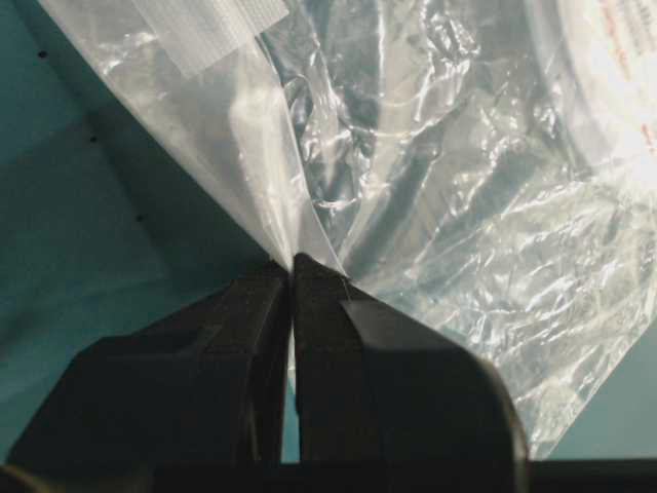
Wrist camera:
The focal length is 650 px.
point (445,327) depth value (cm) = 19.3
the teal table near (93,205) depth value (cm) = 14.0
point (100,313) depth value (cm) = 14.1
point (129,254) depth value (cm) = 14.4
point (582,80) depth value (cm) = 22.0
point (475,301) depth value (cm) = 19.8
